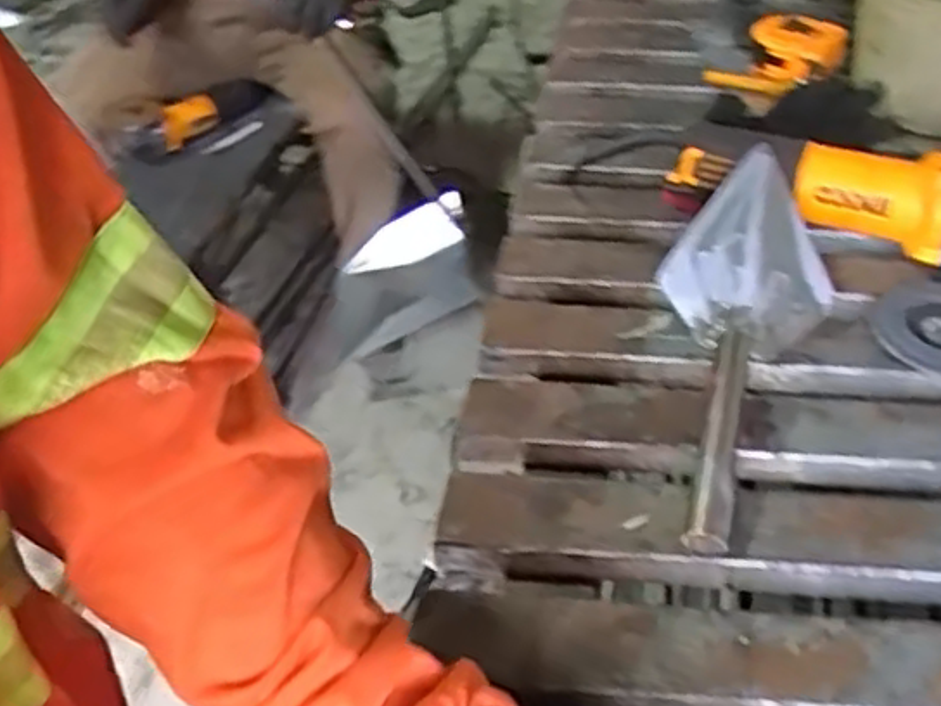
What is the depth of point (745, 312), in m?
0.555
